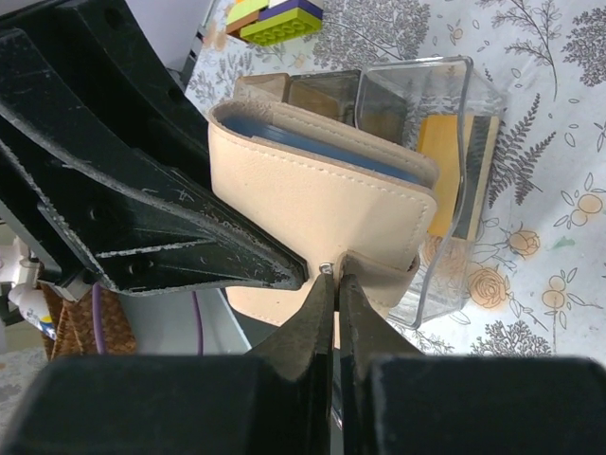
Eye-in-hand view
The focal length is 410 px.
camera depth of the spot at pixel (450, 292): 11 inches
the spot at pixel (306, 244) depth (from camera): 6 inches
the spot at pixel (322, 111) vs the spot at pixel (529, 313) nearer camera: the spot at pixel (529, 313)
